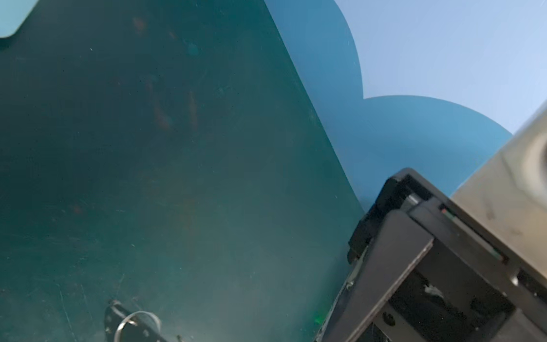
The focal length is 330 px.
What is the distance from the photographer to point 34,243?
26.3 centimetres

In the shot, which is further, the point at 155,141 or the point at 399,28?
the point at 399,28

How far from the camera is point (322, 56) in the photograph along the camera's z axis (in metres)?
0.643

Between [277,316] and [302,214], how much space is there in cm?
16.1

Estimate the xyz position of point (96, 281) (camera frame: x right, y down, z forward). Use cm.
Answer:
(-14.4, 8.6, 27.9)

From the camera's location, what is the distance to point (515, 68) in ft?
1.695

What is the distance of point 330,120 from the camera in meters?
0.666

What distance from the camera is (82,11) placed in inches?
14.52

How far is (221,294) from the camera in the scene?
0.356 meters

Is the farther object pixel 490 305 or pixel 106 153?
pixel 106 153

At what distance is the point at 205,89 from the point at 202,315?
0.260 metres

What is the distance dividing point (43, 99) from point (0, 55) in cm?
3.6

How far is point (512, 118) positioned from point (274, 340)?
516mm

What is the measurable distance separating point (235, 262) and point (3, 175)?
0.213 m

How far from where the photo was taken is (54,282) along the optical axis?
0.855 ft

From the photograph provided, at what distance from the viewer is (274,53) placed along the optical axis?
1.981 feet

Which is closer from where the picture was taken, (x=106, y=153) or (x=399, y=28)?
(x=106, y=153)

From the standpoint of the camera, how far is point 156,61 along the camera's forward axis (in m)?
0.411

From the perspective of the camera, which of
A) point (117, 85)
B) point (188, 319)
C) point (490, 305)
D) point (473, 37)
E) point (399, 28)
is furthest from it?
point (399, 28)

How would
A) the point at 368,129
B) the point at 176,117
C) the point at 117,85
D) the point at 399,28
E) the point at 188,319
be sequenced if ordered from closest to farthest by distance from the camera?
1. the point at 188,319
2. the point at 117,85
3. the point at 176,117
4. the point at 399,28
5. the point at 368,129

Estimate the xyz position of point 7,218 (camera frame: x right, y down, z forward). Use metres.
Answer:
(-0.188, 0.034, 0.258)

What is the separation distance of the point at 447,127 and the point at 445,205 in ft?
1.689

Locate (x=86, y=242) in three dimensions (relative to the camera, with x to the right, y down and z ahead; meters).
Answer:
(-0.152, 0.057, 0.287)
